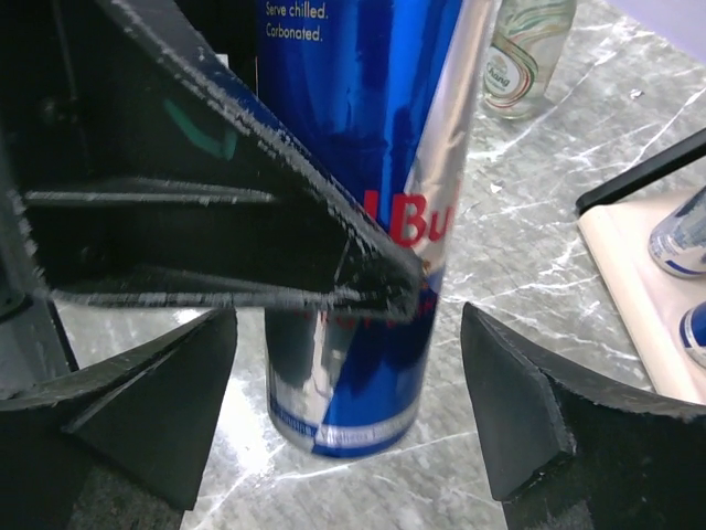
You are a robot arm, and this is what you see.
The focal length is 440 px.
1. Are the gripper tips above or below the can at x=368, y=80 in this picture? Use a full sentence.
In the picture, the gripper tips are below the can at x=368, y=80.
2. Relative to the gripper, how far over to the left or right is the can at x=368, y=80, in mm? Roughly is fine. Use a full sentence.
The side offset from the fingertips to the can at x=368, y=80 works out to 7mm right.
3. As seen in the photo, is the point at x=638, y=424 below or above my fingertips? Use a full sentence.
The point at x=638, y=424 appears below the fingertips in the photo.
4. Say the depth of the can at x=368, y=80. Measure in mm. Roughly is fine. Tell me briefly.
The can at x=368, y=80 lies at roughly 85mm from the camera.
